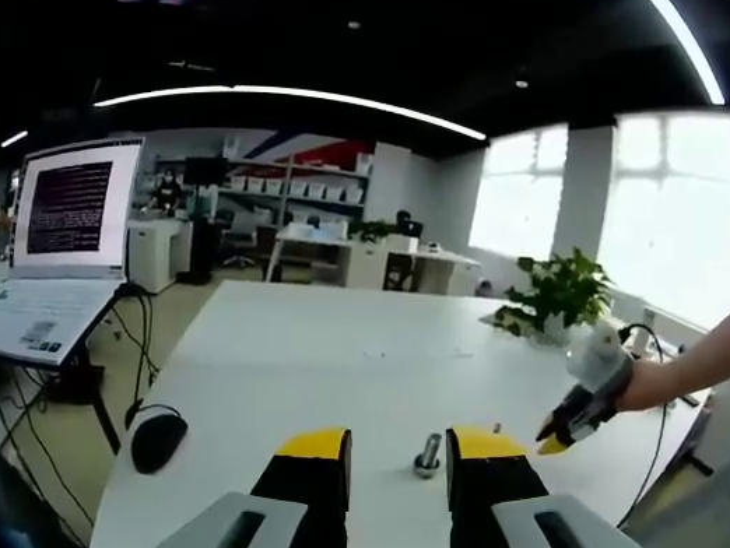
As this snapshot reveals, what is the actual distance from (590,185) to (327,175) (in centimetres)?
445.7

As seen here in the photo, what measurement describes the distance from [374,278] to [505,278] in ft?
5.829

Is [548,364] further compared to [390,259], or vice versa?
[390,259]

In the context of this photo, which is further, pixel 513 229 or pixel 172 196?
pixel 172 196

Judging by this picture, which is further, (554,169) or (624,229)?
(554,169)

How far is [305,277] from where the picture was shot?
4.186 meters

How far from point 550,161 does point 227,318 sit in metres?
3.780

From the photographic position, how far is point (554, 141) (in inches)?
113.05

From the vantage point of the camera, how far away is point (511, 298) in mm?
982

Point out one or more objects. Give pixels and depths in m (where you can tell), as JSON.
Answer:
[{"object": "black mouse", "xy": [158, 439], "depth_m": 0.273}, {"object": "thin stud", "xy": [430, 455], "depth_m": 0.321}, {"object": "laptop", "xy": [48, 252]}]

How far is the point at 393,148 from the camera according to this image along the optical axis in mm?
5640

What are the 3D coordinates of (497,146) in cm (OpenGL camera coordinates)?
(203.7, 208.9, -406.7)

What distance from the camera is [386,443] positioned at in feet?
1.263

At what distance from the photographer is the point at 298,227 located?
11.413 ft

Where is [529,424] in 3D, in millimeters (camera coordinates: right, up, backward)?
(308, -282, -444)

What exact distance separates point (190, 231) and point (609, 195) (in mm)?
4856

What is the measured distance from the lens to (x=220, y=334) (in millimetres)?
652

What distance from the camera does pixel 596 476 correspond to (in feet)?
0.921
